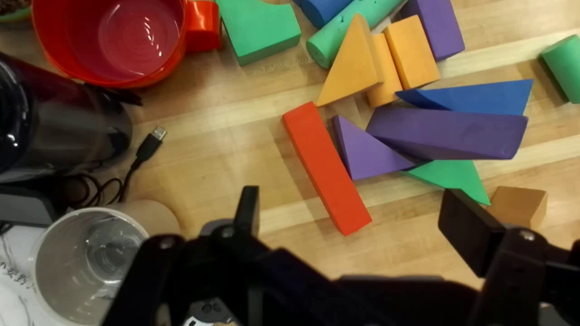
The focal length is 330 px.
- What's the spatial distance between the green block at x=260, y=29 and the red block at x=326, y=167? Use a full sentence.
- A string stretched from the green block at x=260, y=29 to the red block at x=326, y=167 would measure 16.5 centimetres.
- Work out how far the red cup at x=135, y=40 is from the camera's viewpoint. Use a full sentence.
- Seen from the camera, the red cup at x=135, y=40 lies at a depth of 37.6 centimetres.
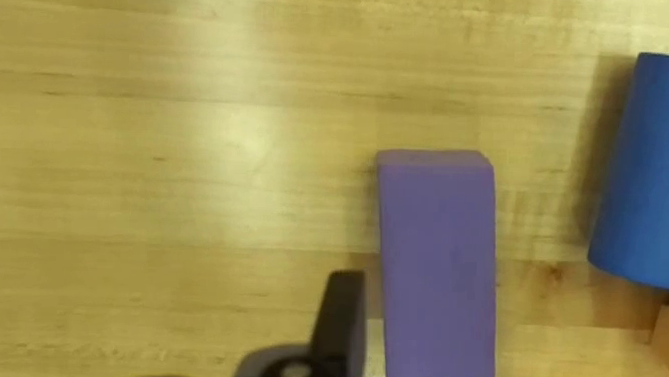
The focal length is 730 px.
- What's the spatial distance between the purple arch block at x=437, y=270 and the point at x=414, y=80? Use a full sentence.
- A string stretched from the purple arch block at x=437, y=270 to the point at x=414, y=80 would measure 7.1 centimetres.
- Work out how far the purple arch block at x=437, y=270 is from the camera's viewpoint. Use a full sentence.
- Seen from the camera, the purple arch block at x=437, y=270 lies at a depth of 23.3 centimetres.
